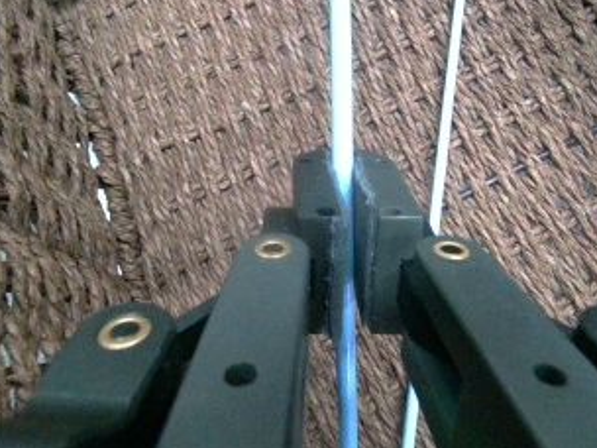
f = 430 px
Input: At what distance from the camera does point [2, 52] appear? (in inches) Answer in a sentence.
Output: The distance between the lens and point [2, 52] is 5.8 in.
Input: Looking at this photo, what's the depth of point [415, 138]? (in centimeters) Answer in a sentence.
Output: Along the camera's viewing axis, point [415, 138] is 17.6 cm out.
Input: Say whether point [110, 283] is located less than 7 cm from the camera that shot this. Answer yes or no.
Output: no
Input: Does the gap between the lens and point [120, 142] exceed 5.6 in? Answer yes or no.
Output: yes
